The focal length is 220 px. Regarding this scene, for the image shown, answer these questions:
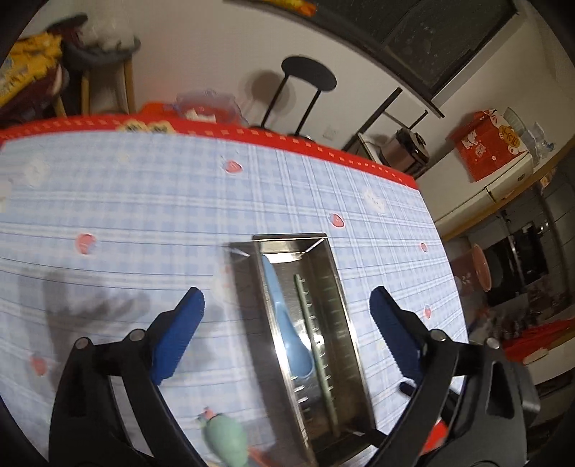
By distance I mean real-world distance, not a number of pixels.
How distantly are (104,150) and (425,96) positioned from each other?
5.468ft

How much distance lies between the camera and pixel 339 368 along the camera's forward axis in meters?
0.227

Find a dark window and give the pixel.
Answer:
(449, 40)

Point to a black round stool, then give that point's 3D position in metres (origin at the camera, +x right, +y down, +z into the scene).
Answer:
(308,74), at (0.085, -0.641, 0.740)

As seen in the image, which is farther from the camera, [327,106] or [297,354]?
[327,106]

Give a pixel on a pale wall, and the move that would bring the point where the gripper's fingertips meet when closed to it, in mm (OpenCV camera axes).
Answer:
[216,54], offset (-312, -805, 570)

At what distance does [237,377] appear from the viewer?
0.183m

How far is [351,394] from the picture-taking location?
20.7 centimetres

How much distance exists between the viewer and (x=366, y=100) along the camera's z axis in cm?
108.4

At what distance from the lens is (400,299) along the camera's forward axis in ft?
1.100

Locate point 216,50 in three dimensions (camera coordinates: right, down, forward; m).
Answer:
(-0.310, -0.780, 0.683)

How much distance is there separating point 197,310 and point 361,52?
4.030 ft

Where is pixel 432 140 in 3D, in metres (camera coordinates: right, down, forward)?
(1.215, -0.759, 1.462)

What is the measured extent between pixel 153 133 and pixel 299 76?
73.6 cm

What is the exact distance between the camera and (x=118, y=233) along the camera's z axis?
0.190 m

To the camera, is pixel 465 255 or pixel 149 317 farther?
pixel 465 255

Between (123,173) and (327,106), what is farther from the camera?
(327,106)

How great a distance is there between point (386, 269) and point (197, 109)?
1000 mm

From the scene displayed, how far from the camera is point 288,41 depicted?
28.27 inches

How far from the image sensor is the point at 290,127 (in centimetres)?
119.1
